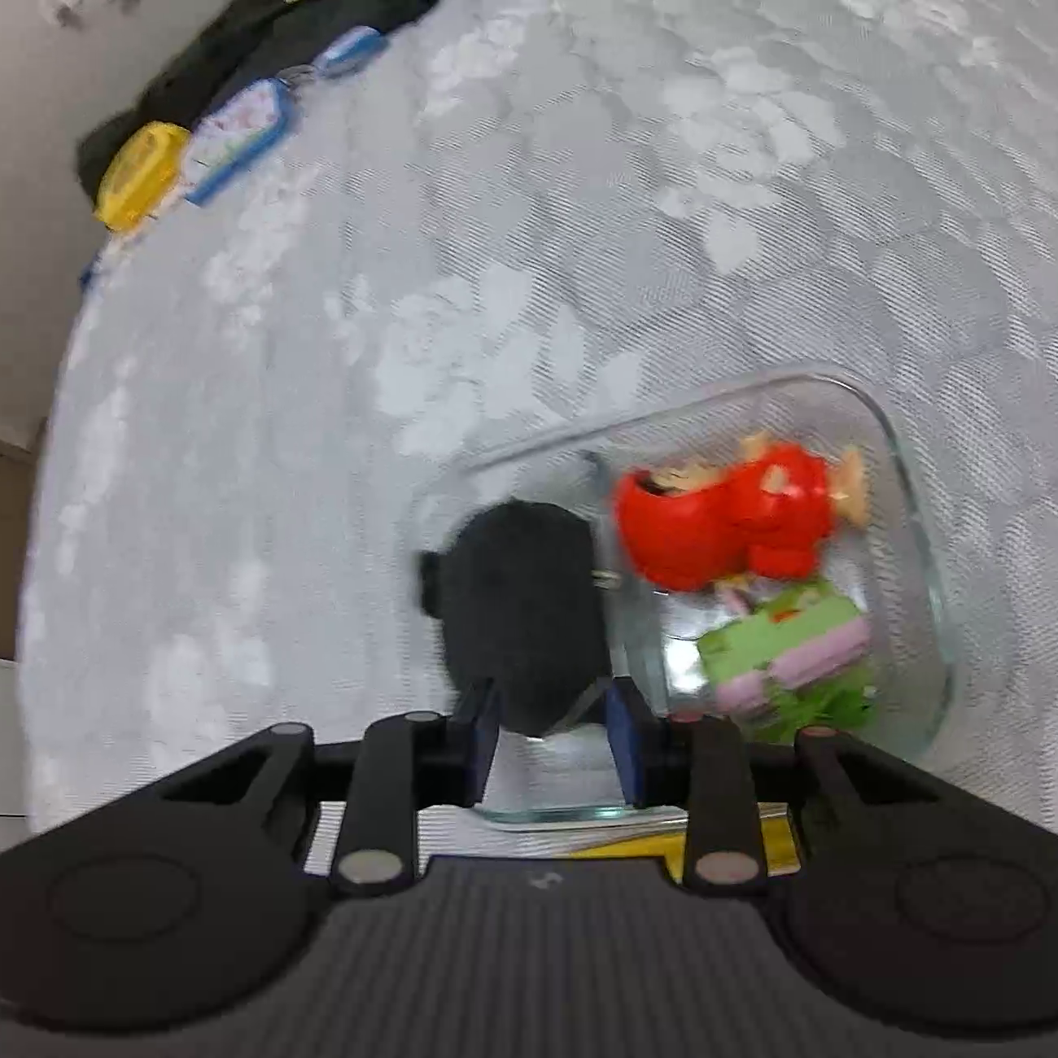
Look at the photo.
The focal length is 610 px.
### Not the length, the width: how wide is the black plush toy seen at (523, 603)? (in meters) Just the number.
0.060

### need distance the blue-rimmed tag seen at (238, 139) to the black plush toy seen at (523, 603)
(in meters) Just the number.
0.585

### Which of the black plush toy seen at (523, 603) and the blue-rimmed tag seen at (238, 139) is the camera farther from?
blue-rimmed tag

